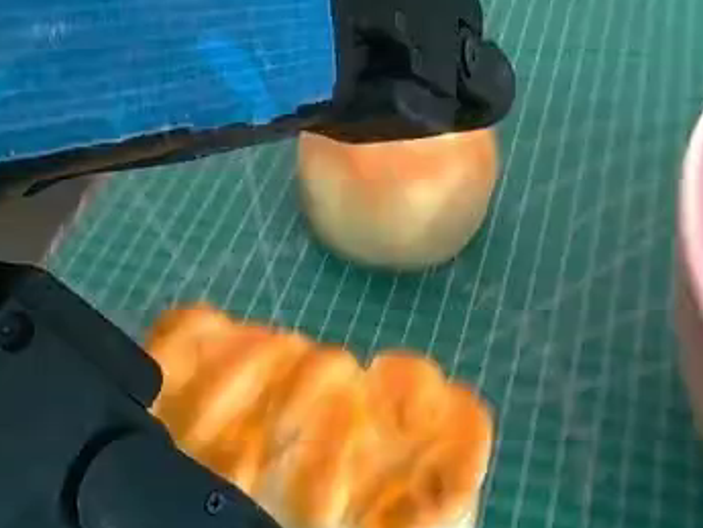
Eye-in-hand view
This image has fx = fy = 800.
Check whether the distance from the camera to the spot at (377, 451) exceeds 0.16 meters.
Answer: Yes
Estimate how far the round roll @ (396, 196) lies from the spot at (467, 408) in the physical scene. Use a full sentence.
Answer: The Euclidean distance from the spot at (467, 408) to the round roll @ (396, 196) measures 0.083 meters.
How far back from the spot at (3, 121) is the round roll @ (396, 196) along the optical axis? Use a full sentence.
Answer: The depth of the round roll @ (396, 196) minus the depth of the spot at (3, 121) comes out to 0.210 meters.
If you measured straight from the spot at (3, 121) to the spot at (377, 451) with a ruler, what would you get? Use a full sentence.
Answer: As the crow flies, the spot at (3, 121) to the spot at (377, 451) is 0.167 meters.
